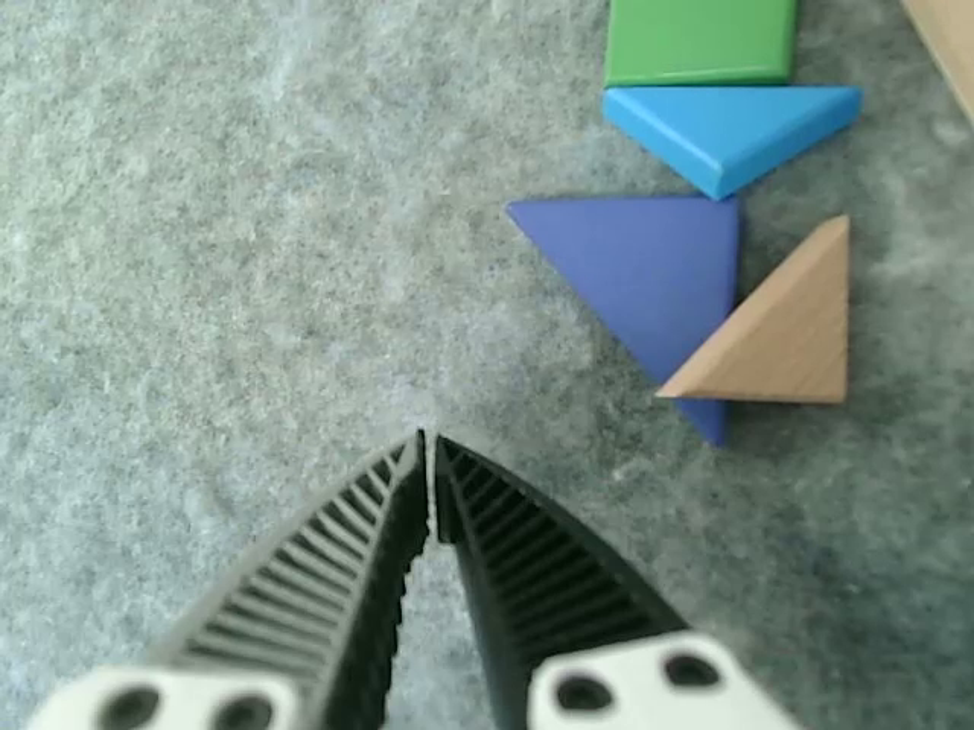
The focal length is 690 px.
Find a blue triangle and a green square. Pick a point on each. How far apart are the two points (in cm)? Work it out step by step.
Blue triangle: pixel (650, 262), depth ≈ 12.7 cm
Green square: pixel (664, 41), depth ≈ 12.6 cm
Offset in the image plane ≈ 4.0 cm
Depth offset = 12.7 - 12.6 = 0.1 cm
Straight-line distance = √(offset in the image plane² + depth offset²) = √(4.0² + 0.1²) = 4.0 cm
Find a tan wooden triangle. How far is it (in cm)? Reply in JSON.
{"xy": [779, 349], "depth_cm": 11.5}
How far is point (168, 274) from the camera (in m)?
0.158
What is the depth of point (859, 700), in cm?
11.9
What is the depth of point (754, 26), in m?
0.122
